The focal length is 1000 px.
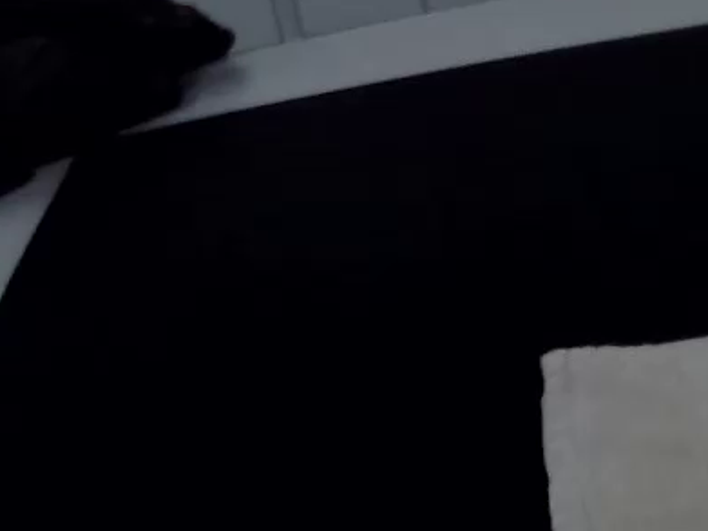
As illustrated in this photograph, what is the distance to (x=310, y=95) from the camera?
3.070 ft

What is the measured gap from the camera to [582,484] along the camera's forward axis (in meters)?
0.382

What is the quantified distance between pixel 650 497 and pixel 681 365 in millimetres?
86

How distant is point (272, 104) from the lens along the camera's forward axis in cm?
87.9

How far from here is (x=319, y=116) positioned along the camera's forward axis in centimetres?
82.4

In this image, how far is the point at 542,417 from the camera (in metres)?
0.428

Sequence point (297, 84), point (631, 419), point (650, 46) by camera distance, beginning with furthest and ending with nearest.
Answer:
point (297, 84), point (650, 46), point (631, 419)

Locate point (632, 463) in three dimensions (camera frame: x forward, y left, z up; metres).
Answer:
(0.385, -0.113, -0.081)

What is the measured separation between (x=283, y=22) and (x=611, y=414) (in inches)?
131.74

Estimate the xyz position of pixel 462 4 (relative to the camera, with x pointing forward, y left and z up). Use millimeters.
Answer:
(3578, -401, 960)

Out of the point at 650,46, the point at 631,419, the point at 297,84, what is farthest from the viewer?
the point at 297,84

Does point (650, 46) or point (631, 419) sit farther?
point (650, 46)

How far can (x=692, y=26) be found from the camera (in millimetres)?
855

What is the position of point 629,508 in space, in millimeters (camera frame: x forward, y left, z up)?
(364, -106, -95)

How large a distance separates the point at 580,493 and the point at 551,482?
1.4 centimetres

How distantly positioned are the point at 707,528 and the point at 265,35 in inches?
135.70

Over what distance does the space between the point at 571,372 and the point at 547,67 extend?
0.443 metres

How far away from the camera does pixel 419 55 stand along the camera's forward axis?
3.173 ft

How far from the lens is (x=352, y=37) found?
1.082 m

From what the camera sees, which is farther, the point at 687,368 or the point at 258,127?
the point at 258,127

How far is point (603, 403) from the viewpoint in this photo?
1.379 feet

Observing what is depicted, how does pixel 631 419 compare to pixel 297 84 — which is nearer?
pixel 631 419

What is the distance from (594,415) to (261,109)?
0.533m
